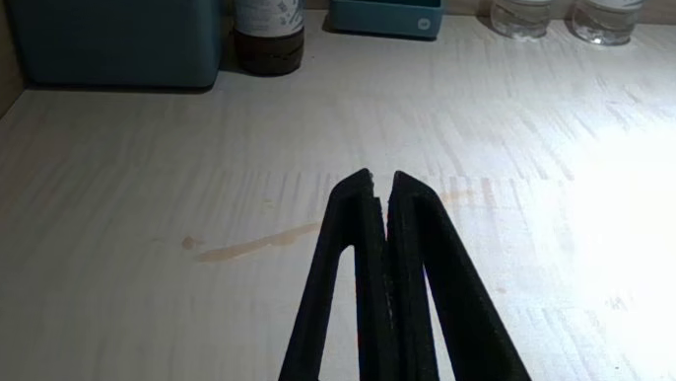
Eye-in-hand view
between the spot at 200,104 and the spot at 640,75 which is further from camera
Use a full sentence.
Of the spot at 200,104 and the spot at 640,75, the camera is farther from the spot at 640,75.
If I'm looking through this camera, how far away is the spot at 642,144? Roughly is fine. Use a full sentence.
The spot at 642,144 has a depth from the camera of 0.53 meters.
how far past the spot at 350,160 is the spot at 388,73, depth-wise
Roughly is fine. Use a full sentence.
Compared with the spot at 350,160, the spot at 388,73 is farther from the lens by 0.12 meters.
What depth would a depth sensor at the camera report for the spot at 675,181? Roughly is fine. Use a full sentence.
Along the camera's viewing axis, the spot at 675,181 is 0.49 meters out.
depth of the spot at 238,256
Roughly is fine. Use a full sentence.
The distance between the lens and the spot at 238,256 is 0.39 meters.
